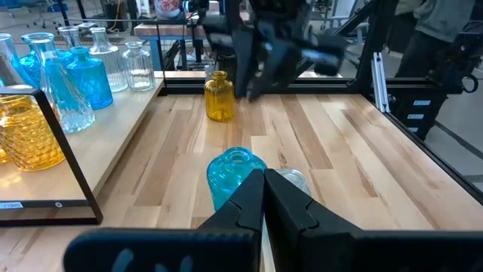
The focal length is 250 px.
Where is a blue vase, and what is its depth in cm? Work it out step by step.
Position in the image: (233, 173)
Edge pixels: (210, 189), (252, 152)
Apparent size = √((252 − 210)² + (189 − 152)²) = 56 px
Actual size ≈ 6.2 cm
Depth = focal length × actual size ÷ apparent size = 250 × 6.2 ÷ 56 = 27.7 cm
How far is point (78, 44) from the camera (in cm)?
49.1
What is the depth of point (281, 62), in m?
0.291
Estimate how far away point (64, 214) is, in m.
0.305
